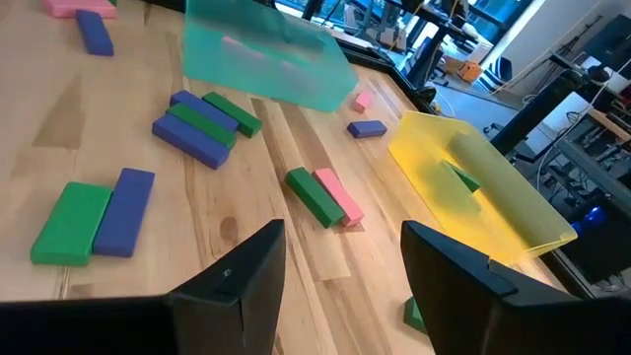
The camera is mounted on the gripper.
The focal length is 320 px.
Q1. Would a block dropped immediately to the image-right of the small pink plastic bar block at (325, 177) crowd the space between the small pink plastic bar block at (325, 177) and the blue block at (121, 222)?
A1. no

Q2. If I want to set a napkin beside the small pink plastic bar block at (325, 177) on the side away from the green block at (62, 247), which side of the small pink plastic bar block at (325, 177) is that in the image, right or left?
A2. right

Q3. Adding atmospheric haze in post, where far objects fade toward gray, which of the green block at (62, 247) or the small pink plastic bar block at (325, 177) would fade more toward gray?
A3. the small pink plastic bar block

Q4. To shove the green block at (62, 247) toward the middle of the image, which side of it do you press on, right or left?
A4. left

